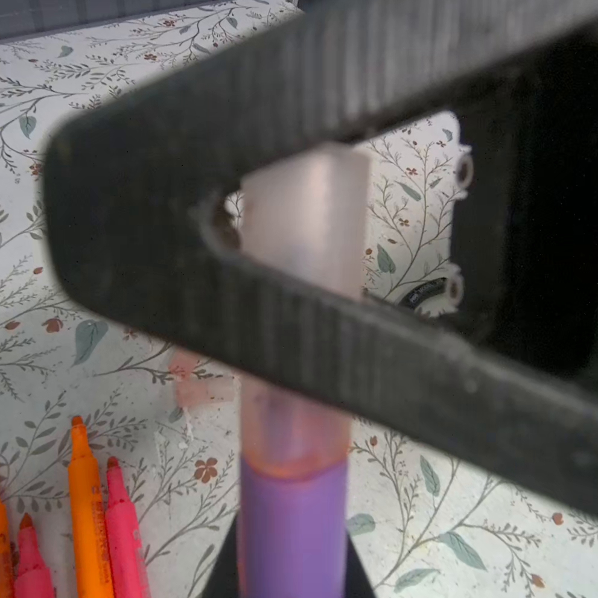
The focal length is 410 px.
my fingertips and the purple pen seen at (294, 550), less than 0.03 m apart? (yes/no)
no
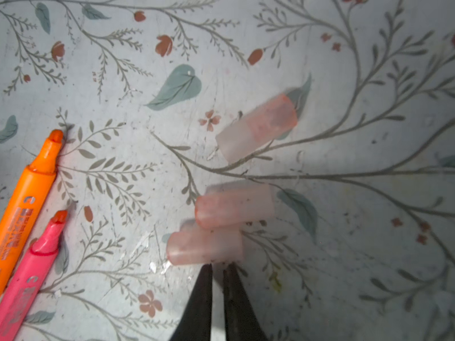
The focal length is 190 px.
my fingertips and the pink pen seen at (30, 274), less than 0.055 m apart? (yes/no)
no
